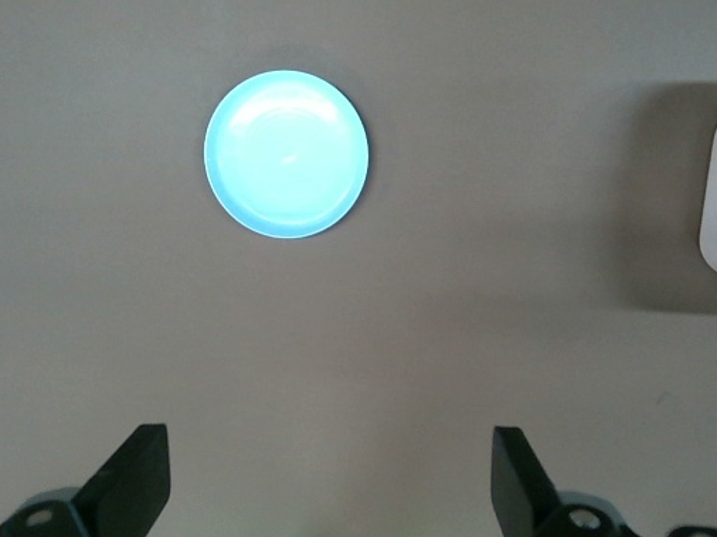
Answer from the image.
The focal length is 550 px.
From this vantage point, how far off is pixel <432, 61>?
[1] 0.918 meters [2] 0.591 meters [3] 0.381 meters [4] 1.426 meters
2

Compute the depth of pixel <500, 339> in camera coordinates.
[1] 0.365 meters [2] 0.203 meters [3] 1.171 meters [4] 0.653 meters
4

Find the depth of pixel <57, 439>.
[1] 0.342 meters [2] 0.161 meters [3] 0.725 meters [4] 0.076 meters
3

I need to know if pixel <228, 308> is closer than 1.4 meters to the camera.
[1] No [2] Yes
2

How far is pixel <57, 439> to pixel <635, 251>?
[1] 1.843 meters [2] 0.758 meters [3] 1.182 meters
2

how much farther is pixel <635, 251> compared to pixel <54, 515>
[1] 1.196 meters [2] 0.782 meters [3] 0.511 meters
3

